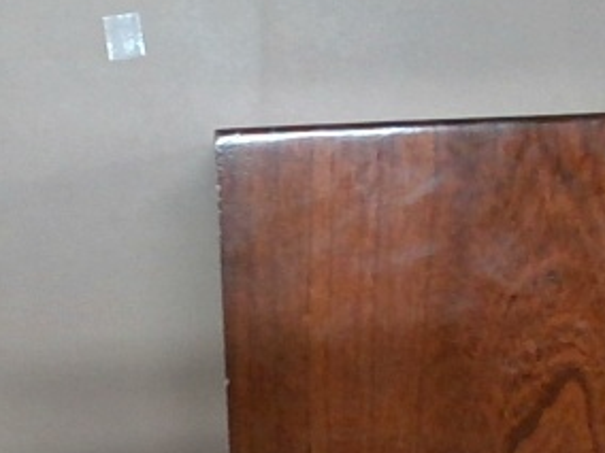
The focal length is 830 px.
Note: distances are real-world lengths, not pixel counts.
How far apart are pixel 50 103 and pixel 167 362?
0.198 meters

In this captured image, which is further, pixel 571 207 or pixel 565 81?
pixel 565 81

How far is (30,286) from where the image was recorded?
0.562m

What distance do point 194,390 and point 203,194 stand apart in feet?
0.457

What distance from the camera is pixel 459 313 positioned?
37.8cm

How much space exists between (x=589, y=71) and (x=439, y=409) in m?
0.315

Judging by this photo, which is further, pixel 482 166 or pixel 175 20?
pixel 175 20

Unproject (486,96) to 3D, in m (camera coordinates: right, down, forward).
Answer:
(0.124, -0.088, 0.589)

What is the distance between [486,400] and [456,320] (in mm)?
40

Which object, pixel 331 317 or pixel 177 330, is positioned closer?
pixel 331 317

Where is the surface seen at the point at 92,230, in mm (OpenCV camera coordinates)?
(-147, 3, 564)

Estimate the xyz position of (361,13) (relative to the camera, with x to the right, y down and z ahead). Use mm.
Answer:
(38, -143, 576)

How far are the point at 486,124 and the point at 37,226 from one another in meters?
0.325

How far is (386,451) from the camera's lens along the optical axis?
379 mm

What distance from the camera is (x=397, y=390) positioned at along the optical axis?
37.8 cm

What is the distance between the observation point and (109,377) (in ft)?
1.876

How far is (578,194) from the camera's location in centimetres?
38.1

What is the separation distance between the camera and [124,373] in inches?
22.55

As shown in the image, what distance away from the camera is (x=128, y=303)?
57.0 centimetres

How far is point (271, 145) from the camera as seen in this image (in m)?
0.364

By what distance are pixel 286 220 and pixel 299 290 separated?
3.2 centimetres
